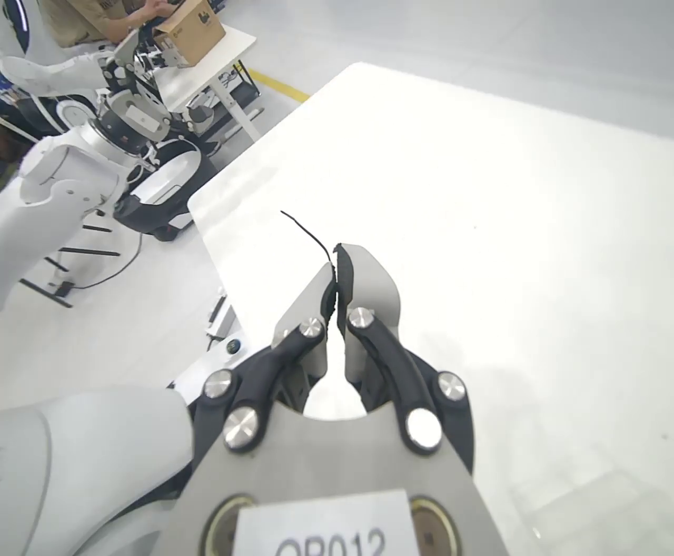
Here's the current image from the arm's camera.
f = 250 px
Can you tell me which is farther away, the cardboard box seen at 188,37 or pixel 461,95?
the cardboard box seen at 188,37
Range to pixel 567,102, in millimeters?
approx. 1073 mm
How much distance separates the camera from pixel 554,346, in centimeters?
approx. 24.2 cm
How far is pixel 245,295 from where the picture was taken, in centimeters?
approx. 41.0 cm
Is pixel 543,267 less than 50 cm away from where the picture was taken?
yes
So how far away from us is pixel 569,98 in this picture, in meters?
approx. 1.078 m
